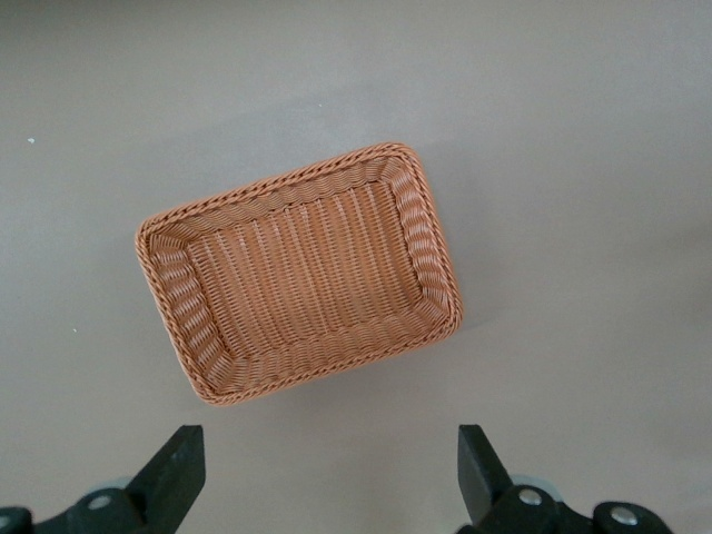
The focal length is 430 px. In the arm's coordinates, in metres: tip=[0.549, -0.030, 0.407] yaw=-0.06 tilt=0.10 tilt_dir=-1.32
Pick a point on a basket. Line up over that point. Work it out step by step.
Basket: at (290, 278)
Spot straight below the gripper: (342, 264)
Gap right in the picture ≈ -0.067 m
Gap up in the picture ≈ -0.016 m
Picture right, in the arm's axes = (cos(yaw), sin(yaw)) = (cos(-0.06), sin(-0.06)) = (0.998, -0.060)
Picture up, in the arm's axes = (-sin(yaw), cos(yaw)) = (0.060, 0.998)
Move = gap right × picture right + gap up × picture up = -0.067 × (0.998, -0.060) + (-0.016) × (0.060, 0.998) = (-0.068, -0.012) m
Target = tip + move = (0.549, -0.030) + (-0.068, -0.012) = (0.481, -0.042) m
Distance to move = √((-0.068)² + (-0.012)²) = 0.069 m
Lined up already (within 0.02 m)? 0.069 ≥ 0.02, so no
